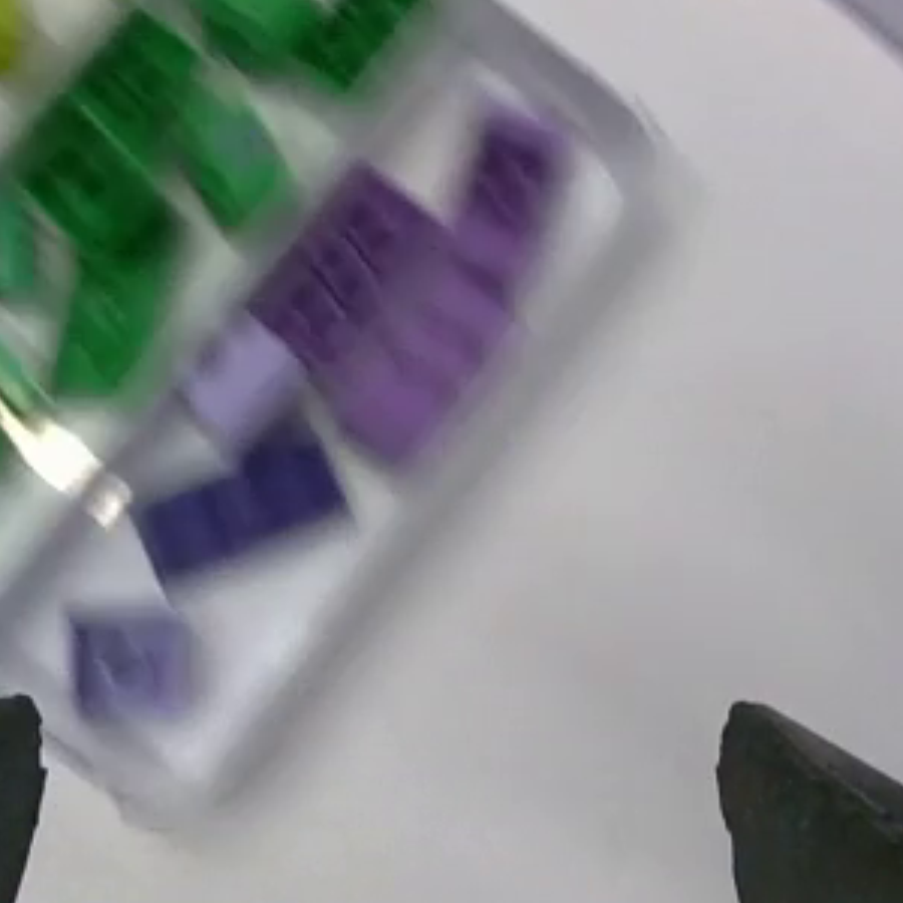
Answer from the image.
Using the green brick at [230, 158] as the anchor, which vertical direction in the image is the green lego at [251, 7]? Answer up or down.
up
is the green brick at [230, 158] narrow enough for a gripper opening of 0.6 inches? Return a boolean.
false
